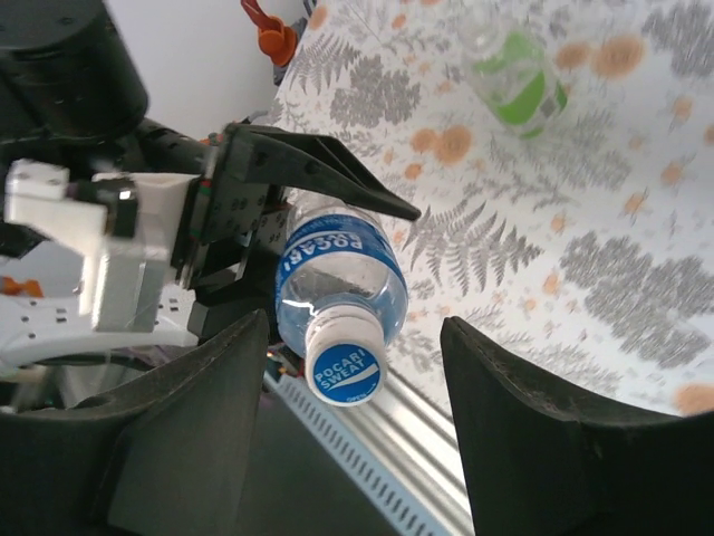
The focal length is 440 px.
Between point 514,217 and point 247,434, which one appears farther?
point 514,217

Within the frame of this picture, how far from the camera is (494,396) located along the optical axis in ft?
0.29

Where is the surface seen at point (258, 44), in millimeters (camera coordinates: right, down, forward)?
(-172, -379, 744)

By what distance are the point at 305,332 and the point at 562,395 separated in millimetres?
129

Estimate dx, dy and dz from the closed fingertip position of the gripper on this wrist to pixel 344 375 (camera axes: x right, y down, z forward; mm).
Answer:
(-4, 20, 7)

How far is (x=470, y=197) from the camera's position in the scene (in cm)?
47.5

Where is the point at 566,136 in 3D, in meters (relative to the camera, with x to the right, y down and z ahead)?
(0.200, -0.125, 0.422)

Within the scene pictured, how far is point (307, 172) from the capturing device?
230 mm

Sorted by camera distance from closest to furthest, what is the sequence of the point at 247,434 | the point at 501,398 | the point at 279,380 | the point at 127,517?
1. the point at 127,517
2. the point at 501,398
3. the point at 247,434
4. the point at 279,380

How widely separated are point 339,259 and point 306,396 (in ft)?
1.39

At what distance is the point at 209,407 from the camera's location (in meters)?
0.09

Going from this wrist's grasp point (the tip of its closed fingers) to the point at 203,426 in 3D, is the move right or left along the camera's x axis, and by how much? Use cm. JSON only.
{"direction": "left", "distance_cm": 2.9}

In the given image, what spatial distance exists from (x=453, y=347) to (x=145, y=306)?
126 millimetres

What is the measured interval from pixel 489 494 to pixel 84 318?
459 mm

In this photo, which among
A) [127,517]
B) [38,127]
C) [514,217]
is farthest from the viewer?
[514,217]

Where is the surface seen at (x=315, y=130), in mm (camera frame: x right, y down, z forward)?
(-66, -203, 654)

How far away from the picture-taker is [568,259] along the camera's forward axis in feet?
1.32

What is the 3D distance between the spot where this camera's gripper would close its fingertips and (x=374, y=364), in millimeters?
18

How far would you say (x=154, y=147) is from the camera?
24.9 cm

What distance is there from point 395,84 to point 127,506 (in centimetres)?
58.0

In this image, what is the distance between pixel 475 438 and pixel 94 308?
15.0 cm

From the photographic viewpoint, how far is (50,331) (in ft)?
1.38

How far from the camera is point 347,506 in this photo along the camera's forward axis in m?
0.50

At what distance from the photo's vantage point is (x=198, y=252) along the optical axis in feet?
0.75

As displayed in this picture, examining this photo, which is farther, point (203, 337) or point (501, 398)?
point (203, 337)

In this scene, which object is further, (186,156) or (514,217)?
(514,217)

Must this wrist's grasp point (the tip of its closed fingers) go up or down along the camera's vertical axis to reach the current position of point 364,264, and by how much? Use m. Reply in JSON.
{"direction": "up", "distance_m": 0.020}
